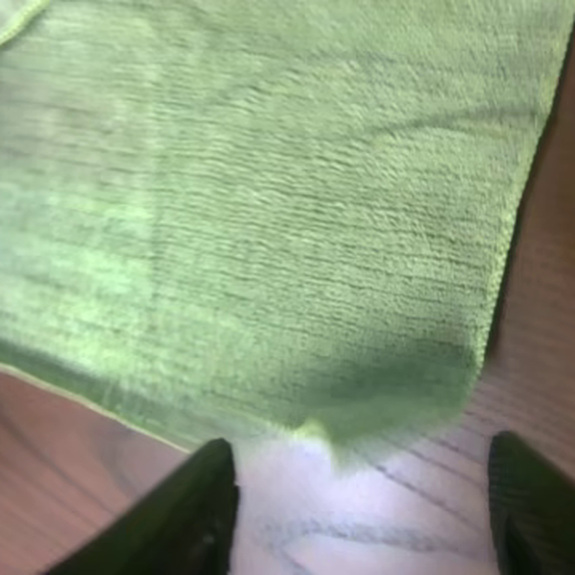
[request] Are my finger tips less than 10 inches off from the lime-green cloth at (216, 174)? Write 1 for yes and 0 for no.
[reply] 1
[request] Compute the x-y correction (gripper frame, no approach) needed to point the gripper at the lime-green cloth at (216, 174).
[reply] left 2.1 inches / up 1.0 inches
